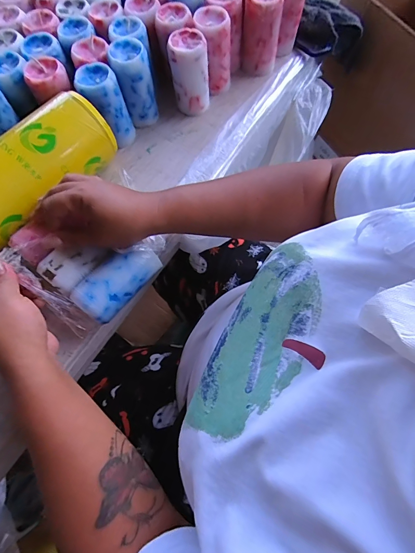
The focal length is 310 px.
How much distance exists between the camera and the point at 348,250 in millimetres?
227

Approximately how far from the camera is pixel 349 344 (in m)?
0.19

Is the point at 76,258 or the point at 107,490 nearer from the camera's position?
the point at 107,490

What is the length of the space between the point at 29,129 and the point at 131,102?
0.466 ft

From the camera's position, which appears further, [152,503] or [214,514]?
[152,503]

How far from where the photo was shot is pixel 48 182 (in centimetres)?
35.5

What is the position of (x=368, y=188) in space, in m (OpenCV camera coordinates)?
(0.141, -0.076, 0.270)

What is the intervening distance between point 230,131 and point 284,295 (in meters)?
0.32

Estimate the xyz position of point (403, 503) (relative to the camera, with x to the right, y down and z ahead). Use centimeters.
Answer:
(8.2, 9.5, 12.9)

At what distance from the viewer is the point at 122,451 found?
0.28 metres

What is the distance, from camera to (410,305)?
0.16 metres

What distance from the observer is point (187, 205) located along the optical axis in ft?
1.02

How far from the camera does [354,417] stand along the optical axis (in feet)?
0.55

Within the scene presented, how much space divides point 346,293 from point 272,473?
0.386 feet

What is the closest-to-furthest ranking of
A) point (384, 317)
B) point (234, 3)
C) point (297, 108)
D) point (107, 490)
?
point (384, 317) → point (107, 490) → point (234, 3) → point (297, 108)

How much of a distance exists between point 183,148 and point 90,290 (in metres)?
0.25

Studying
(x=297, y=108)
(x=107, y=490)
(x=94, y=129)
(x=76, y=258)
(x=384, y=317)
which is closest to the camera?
(x=384, y=317)

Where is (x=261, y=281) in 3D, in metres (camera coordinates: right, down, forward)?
(0.045, 0.004, 0.259)

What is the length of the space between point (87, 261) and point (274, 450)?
0.852 feet

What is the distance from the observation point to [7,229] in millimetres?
350

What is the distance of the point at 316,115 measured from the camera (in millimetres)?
524

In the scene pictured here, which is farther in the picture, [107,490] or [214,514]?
[107,490]

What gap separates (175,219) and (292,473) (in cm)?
23.2
